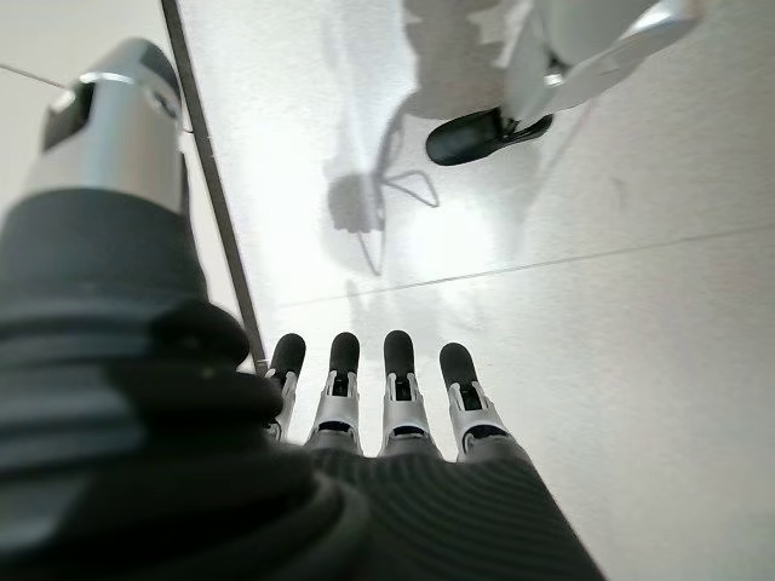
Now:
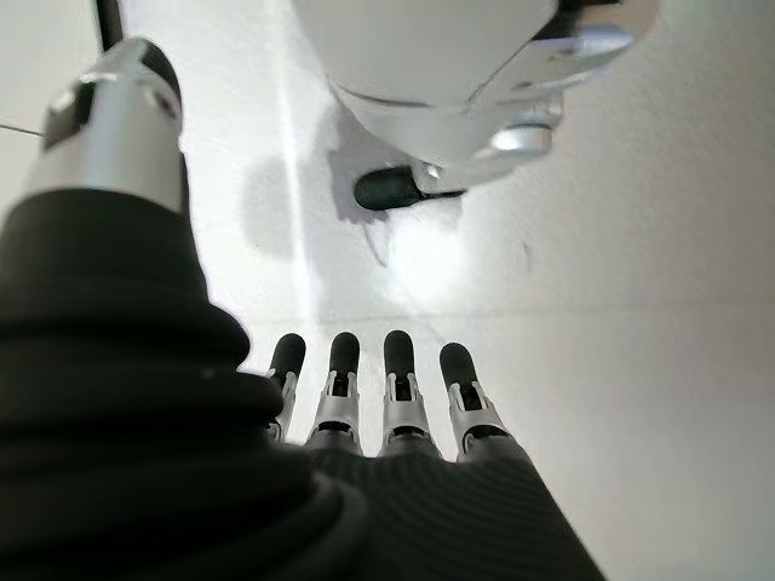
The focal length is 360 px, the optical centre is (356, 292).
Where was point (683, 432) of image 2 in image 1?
out of view
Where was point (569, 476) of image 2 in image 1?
[681, 426]
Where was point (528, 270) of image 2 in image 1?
[620, 206]
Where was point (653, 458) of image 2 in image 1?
[769, 396]
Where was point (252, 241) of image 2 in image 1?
[324, 212]
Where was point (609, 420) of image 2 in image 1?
[721, 360]
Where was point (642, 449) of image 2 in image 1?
[758, 388]
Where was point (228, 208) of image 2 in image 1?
[298, 181]
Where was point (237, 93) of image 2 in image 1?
[300, 63]
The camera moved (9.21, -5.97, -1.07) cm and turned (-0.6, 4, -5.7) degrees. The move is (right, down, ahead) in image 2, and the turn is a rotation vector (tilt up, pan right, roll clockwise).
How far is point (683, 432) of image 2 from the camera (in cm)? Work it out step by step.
In image 1: out of view, so can't triangulate
Depth by eye ≈ 59.2 cm
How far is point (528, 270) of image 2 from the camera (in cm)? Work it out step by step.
In image 1: (620, 206)
Lens distortion: small
Without the rotation = (620, 206) rotated by (0.6, -4, 5.7) degrees = (591, 230)
Disparity in x = 591 - 528 = 63 px
Pixels from centre = 591 - 356 = 235 px
Depth = (focal length × move right - pixels from centre × move ahead) / disparity = (360 × 9.21 - 235 × (-1.07)) / 63 = (3315.6 - (-251.45)) / 63 = 3567.05 / 63 = 56.6 cm
